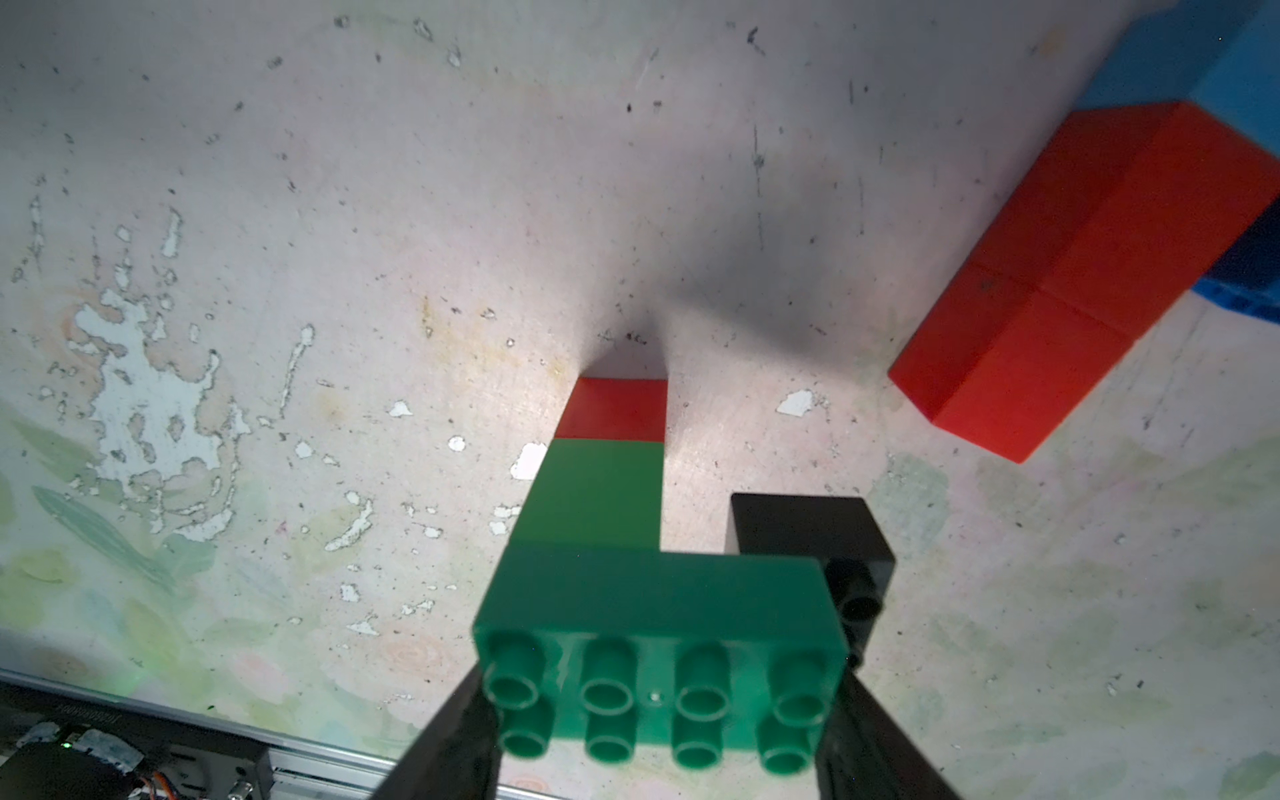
distance from camera to the green brick at [700, 648]?
0.073 m
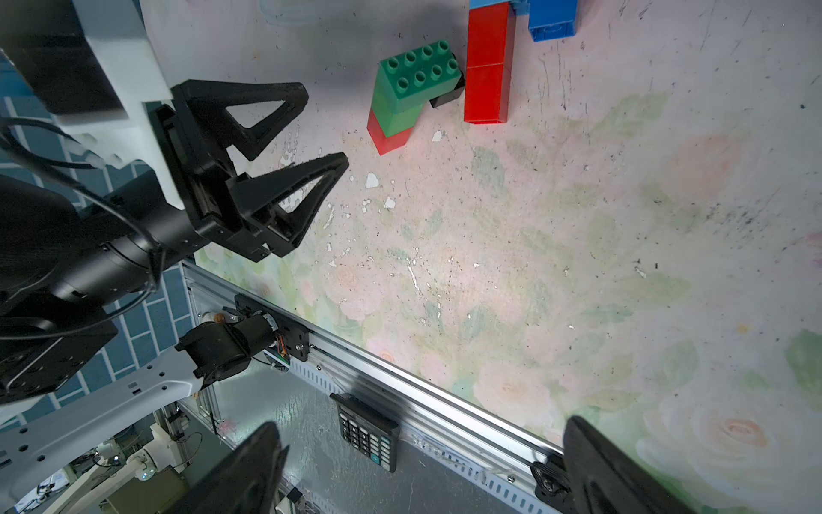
distance from camera to the lego at [555, 16]?
0.212 m
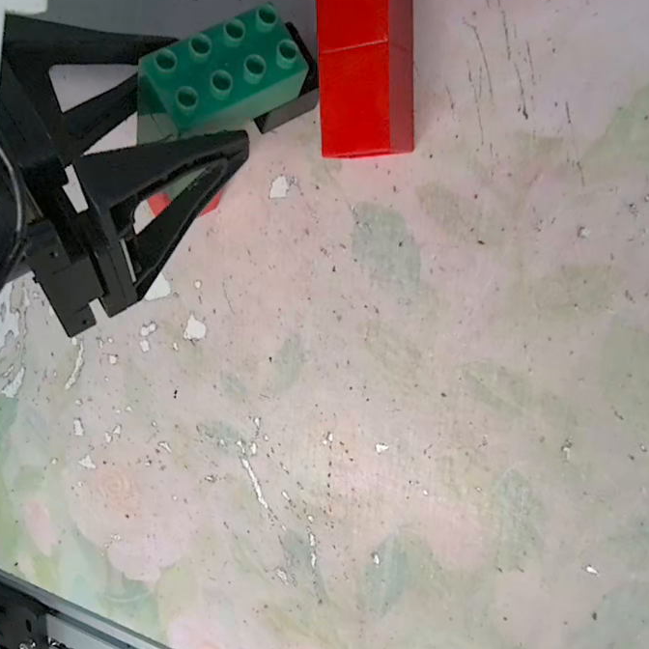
distance from camera to the green brick at [230, 70]?
0.270 m
